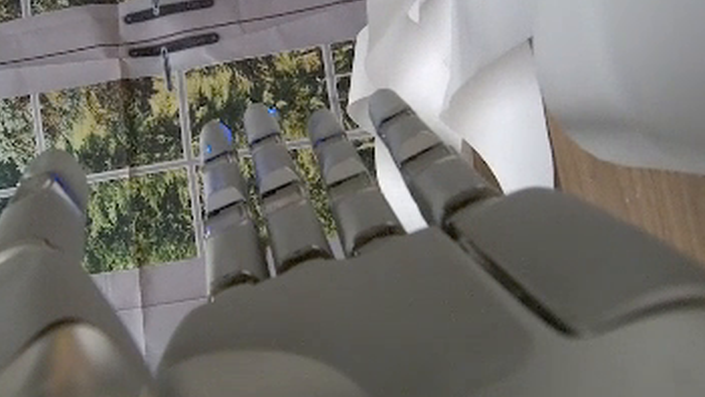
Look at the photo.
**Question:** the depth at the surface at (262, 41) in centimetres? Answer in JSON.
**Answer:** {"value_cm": 56.5}

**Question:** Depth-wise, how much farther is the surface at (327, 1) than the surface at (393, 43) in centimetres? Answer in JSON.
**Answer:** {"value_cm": 15.9}

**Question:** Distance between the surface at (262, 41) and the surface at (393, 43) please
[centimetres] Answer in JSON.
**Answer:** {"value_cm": 22.1}

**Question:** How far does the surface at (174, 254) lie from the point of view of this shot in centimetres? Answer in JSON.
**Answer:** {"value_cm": 56.0}

